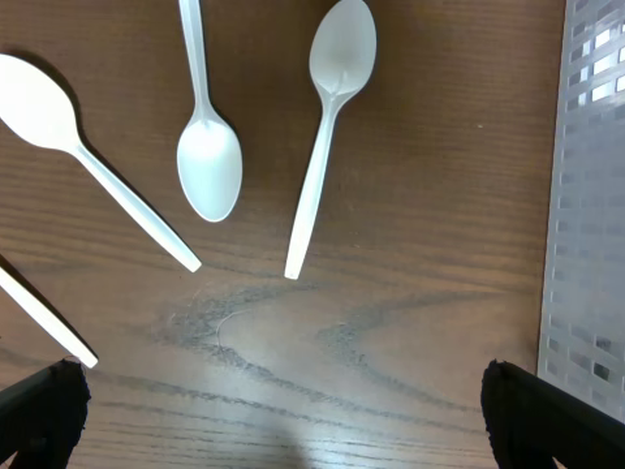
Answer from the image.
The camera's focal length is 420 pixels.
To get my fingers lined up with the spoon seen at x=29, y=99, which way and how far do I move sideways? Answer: 5.7 in left.
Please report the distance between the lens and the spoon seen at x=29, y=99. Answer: 9.6 in.
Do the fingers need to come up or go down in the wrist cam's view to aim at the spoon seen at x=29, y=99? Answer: Up.
